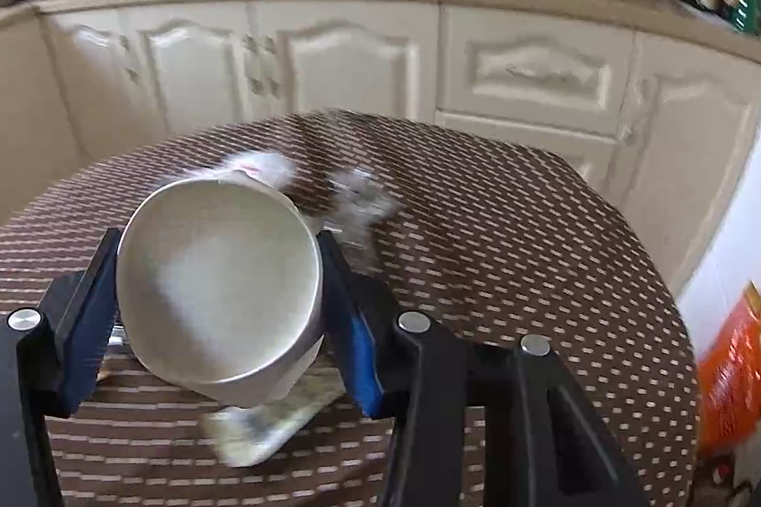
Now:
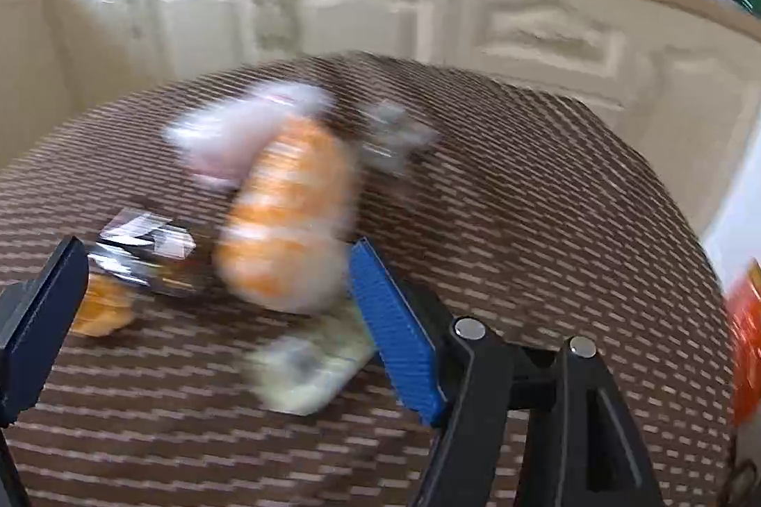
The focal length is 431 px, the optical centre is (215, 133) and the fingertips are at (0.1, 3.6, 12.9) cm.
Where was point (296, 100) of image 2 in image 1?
[263, 172]
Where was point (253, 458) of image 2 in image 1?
[209, 503]
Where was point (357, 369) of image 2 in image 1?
[305, 429]
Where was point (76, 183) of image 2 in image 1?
[62, 244]
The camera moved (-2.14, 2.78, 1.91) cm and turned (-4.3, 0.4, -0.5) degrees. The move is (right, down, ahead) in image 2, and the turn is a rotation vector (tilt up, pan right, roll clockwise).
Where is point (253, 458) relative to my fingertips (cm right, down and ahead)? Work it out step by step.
In image 1: (209, 503)
Lens distortion: too large to triangulate
Depth by eye ≈ 13.6 cm
Right of the camera ≈ 1.5 cm
Down from the camera ≈ 13.1 cm
From the fingertips = (right, down, depth) - fingertips = (1.5, 13.1, 13.6) - (0.1, 3.6, 12.9) = (1.4, 9.5, 0.7) cm
Between the fingers? no
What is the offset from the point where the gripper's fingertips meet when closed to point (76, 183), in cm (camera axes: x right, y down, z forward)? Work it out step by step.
In image 1: (62, 244)
Lens distortion: too large to triangulate
Depth by eye ≈ 32.3 cm
Right of the camera ≈ -10.8 cm
Down from the camera ≈ 3.9 cm
From the fingertips = (right, down, depth) - fingertips = (-10.8, 3.9, 32.3) - (0.1, 3.6, 12.9) = (-10.9, 0.3, 19.4) cm
Between the fingers? no
